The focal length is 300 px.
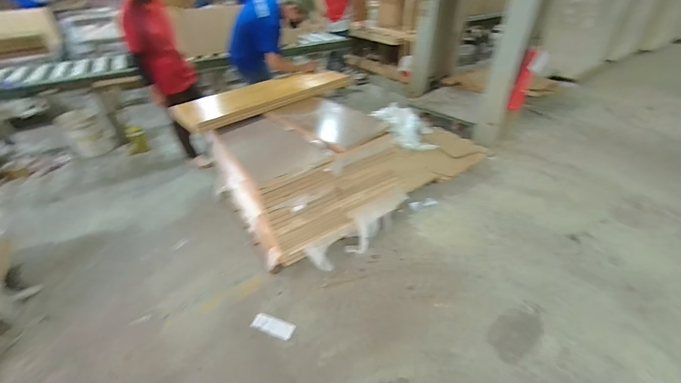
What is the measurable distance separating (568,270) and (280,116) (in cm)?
192.7

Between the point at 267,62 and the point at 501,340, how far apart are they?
237.8cm

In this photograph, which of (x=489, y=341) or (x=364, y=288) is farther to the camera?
(x=364, y=288)

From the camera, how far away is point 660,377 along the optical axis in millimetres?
1249

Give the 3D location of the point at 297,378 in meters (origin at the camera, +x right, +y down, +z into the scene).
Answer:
(-0.187, 0.814, 1.306)

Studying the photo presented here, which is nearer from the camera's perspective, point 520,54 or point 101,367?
point 101,367

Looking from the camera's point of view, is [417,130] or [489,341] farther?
[417,130]

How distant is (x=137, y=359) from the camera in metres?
1.36

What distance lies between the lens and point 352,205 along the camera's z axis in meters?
1.70

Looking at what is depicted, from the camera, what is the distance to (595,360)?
1257 millimetres

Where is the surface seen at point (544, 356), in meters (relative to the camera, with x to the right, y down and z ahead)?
(0.876, 0.710, 1.290)

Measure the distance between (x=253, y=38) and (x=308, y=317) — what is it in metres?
1.99

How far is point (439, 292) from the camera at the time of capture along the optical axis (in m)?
1.59

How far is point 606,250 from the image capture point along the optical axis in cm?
160.8

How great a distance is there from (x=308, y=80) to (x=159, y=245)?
5.591 feet

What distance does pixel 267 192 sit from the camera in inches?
53.70

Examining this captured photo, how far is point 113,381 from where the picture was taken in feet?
4.19

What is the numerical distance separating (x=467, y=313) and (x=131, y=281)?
178.3cm

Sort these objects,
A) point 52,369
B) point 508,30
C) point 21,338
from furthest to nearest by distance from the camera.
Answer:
point 508,30 > point 21,338 > point 52,369

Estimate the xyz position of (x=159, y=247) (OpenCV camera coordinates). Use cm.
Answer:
(-108.4, 33.4, 179.6)

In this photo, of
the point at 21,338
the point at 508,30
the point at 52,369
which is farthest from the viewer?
the point at 508,30

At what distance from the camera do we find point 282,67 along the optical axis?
7.995 ft

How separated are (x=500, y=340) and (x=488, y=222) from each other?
0.79 metres
